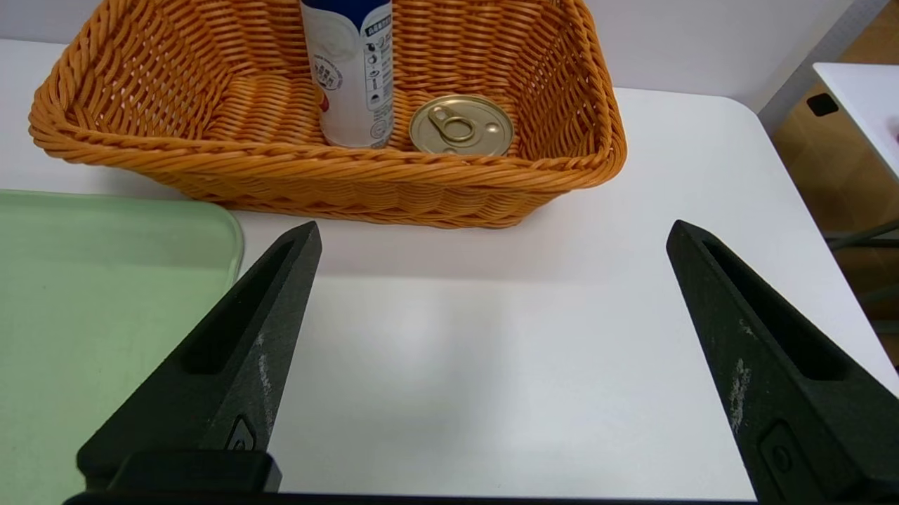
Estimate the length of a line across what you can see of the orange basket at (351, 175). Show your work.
Physical size: about 29.8 cm
Edge pixels: (29, 114), (619, 114)
Apparent size = 619 - 29 = 590 px
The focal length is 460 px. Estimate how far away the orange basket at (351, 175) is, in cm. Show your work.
Distance from the camera = focal length * physical size / apparent size = 460 * 29.8 / 590 = 23.2 cm
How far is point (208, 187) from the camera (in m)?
0.273
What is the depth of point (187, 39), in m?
0.313
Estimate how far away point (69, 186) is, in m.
0.308
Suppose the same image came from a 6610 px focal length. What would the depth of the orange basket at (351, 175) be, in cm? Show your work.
Distance from the camera = focal length * physical size / apparent size = 6610 * 29.8 / 590 = 333.9 cm
